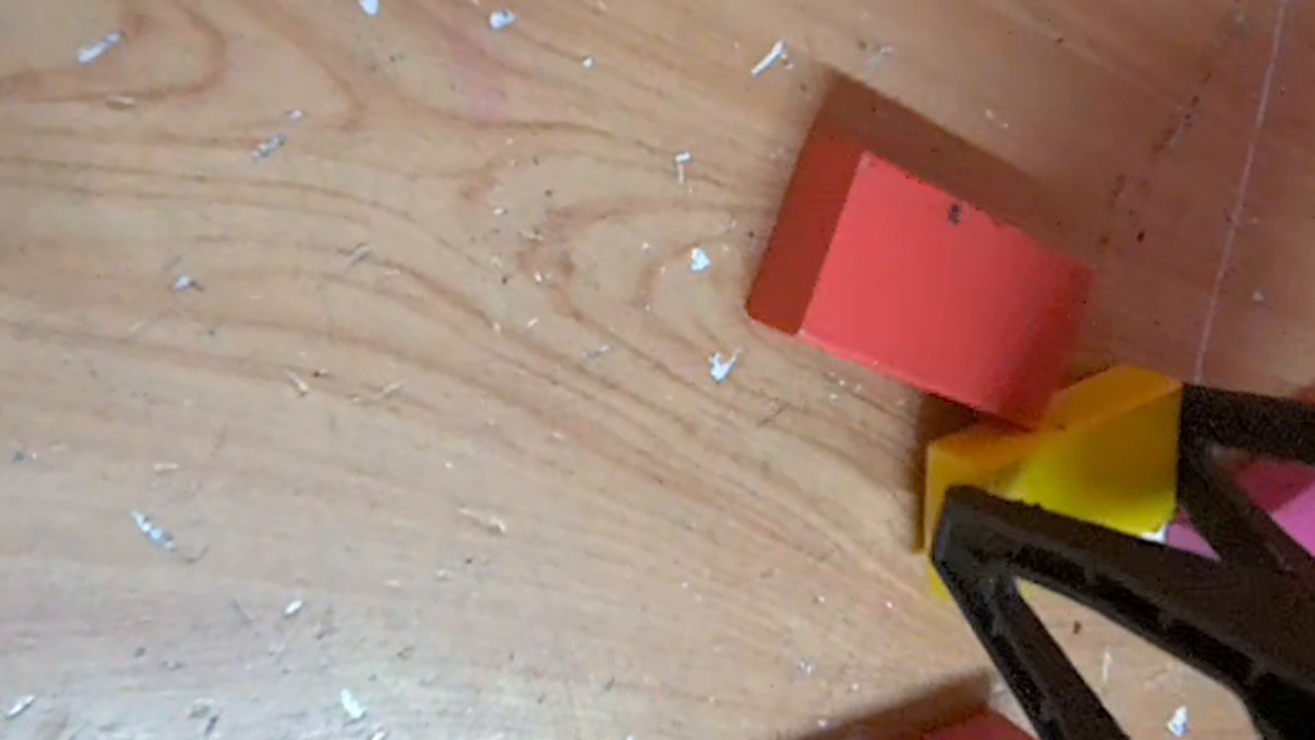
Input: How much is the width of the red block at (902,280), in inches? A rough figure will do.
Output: I'd say 1 in.
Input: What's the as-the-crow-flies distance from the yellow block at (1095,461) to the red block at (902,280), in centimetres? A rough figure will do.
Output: approx 6 cm
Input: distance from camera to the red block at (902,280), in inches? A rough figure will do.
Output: Close to 8 in.
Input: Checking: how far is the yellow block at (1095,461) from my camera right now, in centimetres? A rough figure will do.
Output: Its depth is about 22 cm.
